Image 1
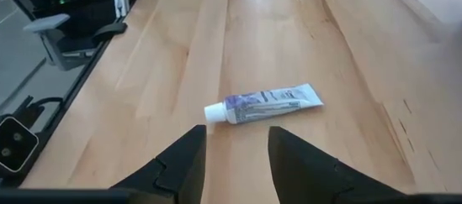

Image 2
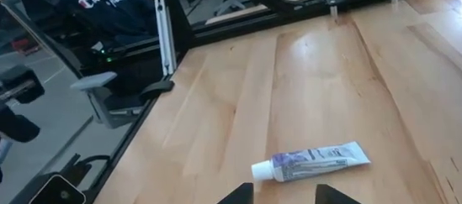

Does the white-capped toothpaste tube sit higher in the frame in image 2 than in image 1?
No.
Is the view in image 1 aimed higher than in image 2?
No.
